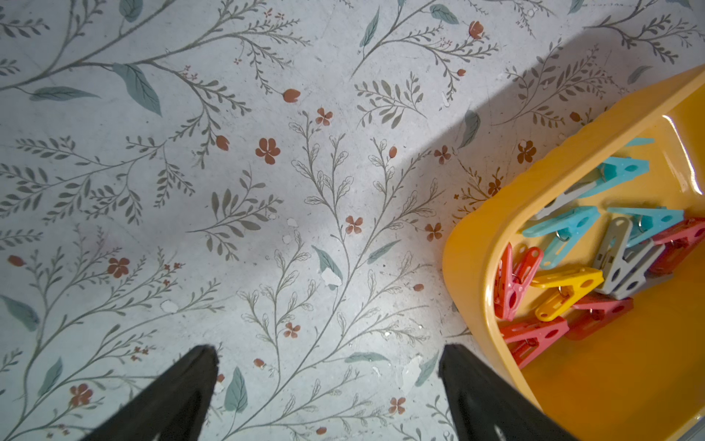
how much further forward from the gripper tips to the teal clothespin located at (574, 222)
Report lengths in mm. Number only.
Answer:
99
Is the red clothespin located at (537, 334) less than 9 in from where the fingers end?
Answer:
yes
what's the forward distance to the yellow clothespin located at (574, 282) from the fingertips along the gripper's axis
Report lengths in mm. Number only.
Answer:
80
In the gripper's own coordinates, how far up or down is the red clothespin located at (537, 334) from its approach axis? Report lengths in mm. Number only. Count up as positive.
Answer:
-68
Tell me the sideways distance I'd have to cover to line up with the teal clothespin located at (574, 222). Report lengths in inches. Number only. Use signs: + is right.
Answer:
6.8
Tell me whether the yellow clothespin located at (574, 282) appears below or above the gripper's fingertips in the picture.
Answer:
above
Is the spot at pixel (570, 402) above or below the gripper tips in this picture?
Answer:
below
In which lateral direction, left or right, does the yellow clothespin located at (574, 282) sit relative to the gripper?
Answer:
right
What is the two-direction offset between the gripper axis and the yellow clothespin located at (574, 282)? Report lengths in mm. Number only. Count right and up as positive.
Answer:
173, -34
